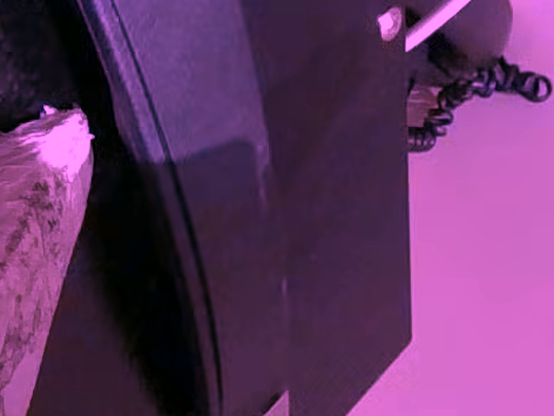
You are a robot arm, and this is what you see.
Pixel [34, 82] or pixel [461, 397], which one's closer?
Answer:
pixel [34, 82]
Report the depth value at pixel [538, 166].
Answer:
0.454 metres
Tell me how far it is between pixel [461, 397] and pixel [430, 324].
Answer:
0.048 metres
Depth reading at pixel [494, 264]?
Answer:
0.461 metres
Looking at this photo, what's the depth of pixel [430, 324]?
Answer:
0.480 metres
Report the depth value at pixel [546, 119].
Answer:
0.456 metres
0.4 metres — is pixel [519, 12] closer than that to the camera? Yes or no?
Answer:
no
